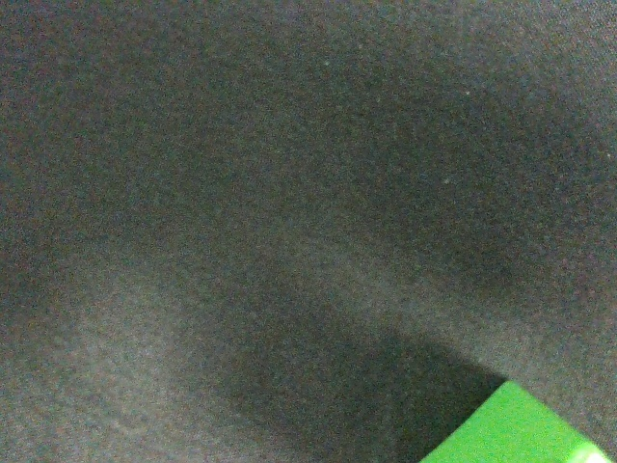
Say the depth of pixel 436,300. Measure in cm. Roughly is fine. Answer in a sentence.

From where the picture was taken, pixel 436,300 is about 12 cm away.

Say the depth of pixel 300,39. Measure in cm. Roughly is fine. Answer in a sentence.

From where the picture was taken, pixel 300,39 is about 12 cm away.

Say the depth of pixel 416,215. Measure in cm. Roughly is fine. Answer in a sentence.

From where the picture was taken, pixel 416,215 is about 12 cm away.

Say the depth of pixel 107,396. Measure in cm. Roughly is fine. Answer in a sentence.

From where the picture was taken, pixel 107,396 is about 12 cm away.

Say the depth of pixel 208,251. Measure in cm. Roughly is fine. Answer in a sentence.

From where the picture was taken, pixel 208,251 is about 12 cm away.

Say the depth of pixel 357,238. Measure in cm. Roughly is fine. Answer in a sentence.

From where the picture was taken, pixel 357,238 is about 12 cm away.

